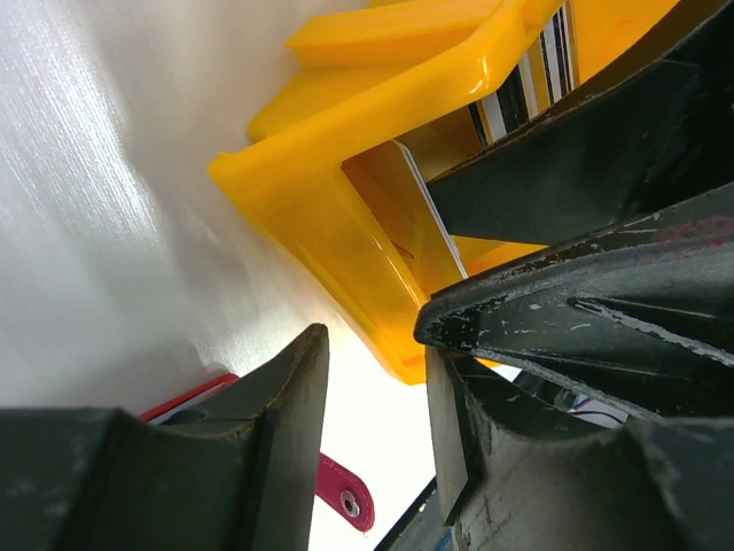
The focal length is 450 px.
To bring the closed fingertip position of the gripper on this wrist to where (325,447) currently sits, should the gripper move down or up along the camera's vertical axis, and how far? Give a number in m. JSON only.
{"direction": "down", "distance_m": 0.059}

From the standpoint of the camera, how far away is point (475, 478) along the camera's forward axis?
0.071 m

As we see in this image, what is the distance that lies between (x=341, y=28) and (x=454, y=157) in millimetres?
55

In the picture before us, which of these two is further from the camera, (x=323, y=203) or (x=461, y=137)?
(x=461, y=137)

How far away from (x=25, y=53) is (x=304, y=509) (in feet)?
0.378

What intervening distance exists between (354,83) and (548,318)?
76 mm

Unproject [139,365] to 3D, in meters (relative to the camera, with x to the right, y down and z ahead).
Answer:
(-0.068, 0.026, 0.130)

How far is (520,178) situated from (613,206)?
0.101 feet

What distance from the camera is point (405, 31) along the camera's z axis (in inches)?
4.16

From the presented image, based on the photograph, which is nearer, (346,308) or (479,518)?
(479,518)

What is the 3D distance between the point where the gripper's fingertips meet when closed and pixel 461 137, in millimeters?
72

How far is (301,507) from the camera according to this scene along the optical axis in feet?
0.318

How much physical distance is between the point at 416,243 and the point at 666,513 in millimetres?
104

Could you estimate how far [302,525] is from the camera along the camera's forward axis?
9.9 centimetres

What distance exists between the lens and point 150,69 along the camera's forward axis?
0.366ft

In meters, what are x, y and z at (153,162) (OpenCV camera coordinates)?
(-0.058, -0.030, 0.118)

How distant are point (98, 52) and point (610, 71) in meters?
0.128

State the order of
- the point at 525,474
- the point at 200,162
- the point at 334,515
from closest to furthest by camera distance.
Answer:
the point at 525,474 → the point at 200,162 → the point at 334,515

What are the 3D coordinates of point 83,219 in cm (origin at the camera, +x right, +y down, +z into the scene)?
(-7.1, -1.4, 10.9)

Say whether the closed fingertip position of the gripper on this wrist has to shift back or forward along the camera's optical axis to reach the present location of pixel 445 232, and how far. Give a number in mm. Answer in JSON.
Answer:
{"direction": "back", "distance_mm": 23}

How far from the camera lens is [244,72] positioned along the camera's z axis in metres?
0.129

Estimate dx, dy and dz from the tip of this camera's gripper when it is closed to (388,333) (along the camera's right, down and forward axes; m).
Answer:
(0.004, 0.001, 0.009)

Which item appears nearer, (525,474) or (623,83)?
(525,474)

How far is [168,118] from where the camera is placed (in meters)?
0.118

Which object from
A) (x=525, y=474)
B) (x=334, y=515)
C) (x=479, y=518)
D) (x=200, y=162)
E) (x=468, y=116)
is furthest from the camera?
(x=334, y=515)

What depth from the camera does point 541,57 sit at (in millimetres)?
181

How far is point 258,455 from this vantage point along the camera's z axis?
64mm
